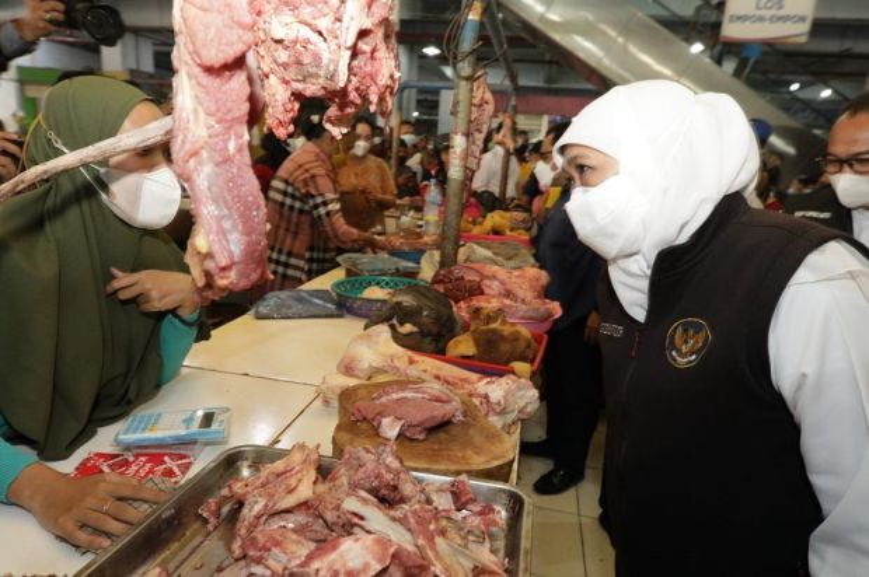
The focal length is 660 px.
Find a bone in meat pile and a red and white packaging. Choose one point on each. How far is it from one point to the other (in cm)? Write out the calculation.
Bone in meat pile: at (422, 367), depth ≈ 133.1 cm
Red and white packaging: at (138, 465), depth ≈ 105.4 cm
Gap across the image ≈ 46.5 cm
Depth gap = 133.1 - 105.4 = 27.7 cm
Straight-line distance = sqrt(gap across the image^2 + depth gap^2) = sqrt(46.5^2 + 27.7^2) = 54.1 cm
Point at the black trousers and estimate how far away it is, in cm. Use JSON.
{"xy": [571, 394], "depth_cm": 233.3}
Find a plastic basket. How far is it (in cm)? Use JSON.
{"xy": [359, 286], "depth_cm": 193.1}
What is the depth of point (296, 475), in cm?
89.9
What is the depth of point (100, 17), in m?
1.167
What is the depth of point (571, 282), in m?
2.171
